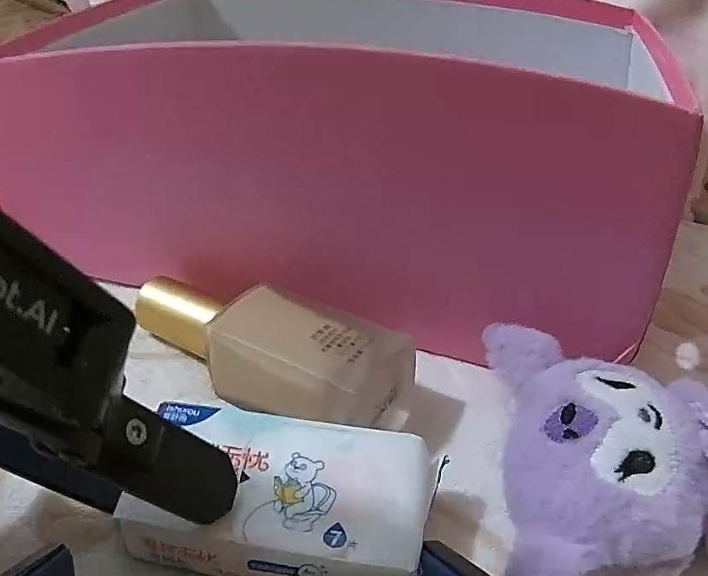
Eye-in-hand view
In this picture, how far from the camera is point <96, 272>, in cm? 27.3 centimeters
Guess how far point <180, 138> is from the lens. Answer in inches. 8.5 inches
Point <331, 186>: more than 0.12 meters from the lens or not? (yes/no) yes
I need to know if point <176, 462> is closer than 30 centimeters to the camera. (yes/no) yes
